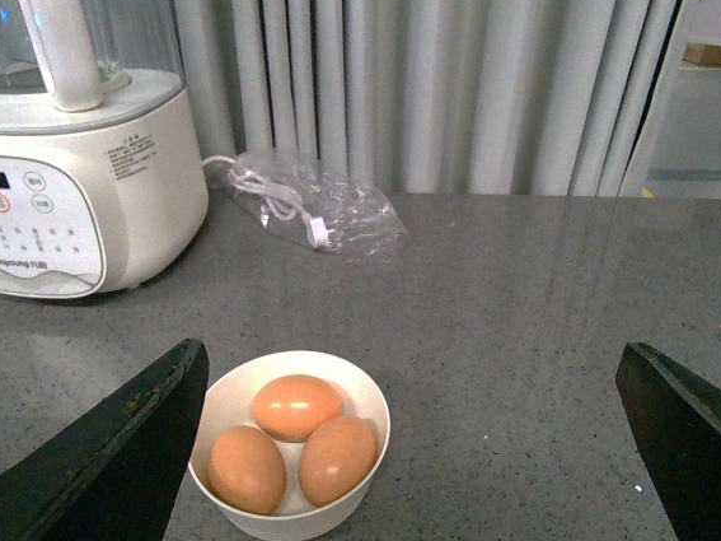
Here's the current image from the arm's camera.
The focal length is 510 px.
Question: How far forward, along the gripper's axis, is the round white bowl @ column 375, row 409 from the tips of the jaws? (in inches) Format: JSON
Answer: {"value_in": 5.7}

